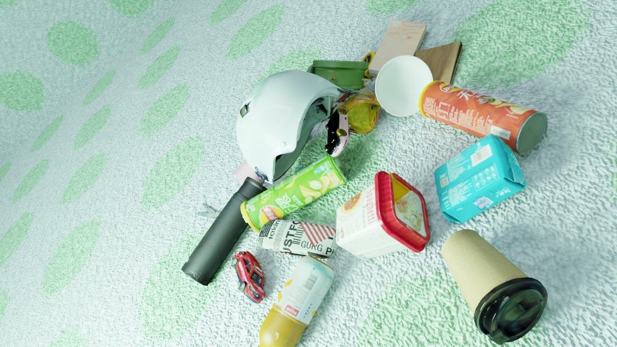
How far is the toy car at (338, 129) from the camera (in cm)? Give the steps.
Edge pixels: (338, 107), (336, 156)
Real size ≈ 9.6 cm
Size in pixels = sqrt((338 - 336)^2 + (156 - 107)^2) = 49 px
Focal length ≈ 440 px
Distance from the camera = focal length * real size / size in pixels = 440 * 9.6 / 49 = 86.2 cm
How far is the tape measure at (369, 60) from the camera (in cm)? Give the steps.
Edge pixels: (369, 51), (364, 80)
Real size ≈ 7.0 cm
Size in pixels = sqrt((369 - 364)^2 + (80 - 51)^2) = 29 px
Distance from the camera = focal length * real size / size in pixels = 440 * 7.0 / 29 = 106.2 cm
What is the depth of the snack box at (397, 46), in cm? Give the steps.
Edge pixels: (402, 20), (374, 76)
Real size ≈ 14.1 cm
Size in pixels = sqrt((402 - 374)^2 + (76 - 20)^2) = 63 px
Distance from the camera = focal length * real size / size in pixels = 440 * 14.1 / 63 = 98.5 cm
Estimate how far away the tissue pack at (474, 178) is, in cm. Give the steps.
Edge pixels: (438, 200), (515, 157)
Real size ≈ 13.5 cm
Size in pixels = sqrt((515 - 438)^2 + (200 - 157)^2) = 88 px
Distance from the camera = focal length * real size / size in pixels = 440 * 13.5 / 88 = 67.5 cm
